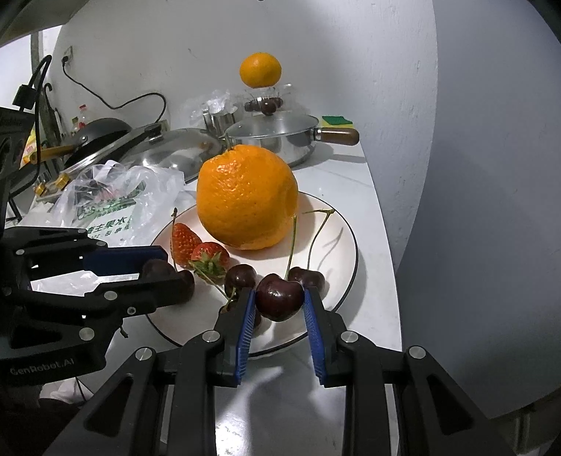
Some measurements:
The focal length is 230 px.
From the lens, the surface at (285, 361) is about 138 millimeters away.
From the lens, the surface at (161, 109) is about 651 millimeters away.
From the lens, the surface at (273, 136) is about 316 millimeters away.
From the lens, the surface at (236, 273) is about 161 millimeters away.
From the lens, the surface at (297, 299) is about 118 millimeters away.
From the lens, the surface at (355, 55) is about 454 millimeters away.
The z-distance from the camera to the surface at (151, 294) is 103 millimeters.
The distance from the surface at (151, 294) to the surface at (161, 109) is 800 millimeters.
